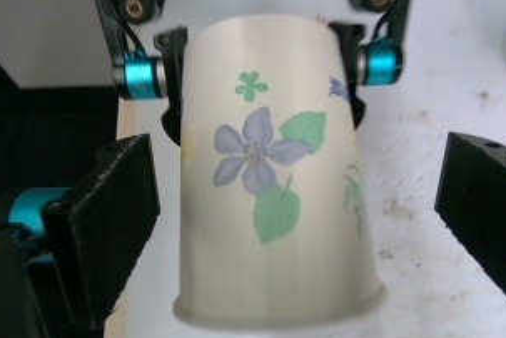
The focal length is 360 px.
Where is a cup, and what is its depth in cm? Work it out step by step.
Pixel: (269, 191)
Edge pixels: (278, 15), (278, 325)
Span in the image = 325 - 15 = 310 px
Real span ~ 7.7 cm
Distance from the camera = focal length * real span / span in the image = 360 * 7.7 / 310 = 8.9 cm
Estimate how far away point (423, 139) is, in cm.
25.5
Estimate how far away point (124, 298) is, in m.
0.22
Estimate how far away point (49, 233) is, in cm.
6.6
